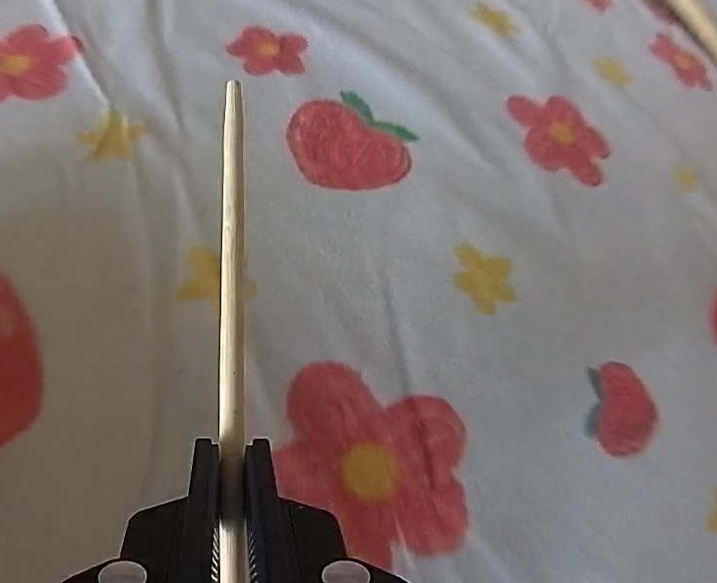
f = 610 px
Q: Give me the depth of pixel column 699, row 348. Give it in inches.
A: 8.9 in
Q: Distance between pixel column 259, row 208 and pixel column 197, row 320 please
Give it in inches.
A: 1.9 in
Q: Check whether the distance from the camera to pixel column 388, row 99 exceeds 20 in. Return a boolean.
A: false
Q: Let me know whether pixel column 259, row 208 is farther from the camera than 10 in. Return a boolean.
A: false
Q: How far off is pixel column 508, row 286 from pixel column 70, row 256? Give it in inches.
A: 5.9 in
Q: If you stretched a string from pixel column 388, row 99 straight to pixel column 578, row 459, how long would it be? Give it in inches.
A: 6.3 in
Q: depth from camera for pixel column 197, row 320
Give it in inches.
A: 7.0 in
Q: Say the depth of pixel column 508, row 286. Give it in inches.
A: 8.4 in
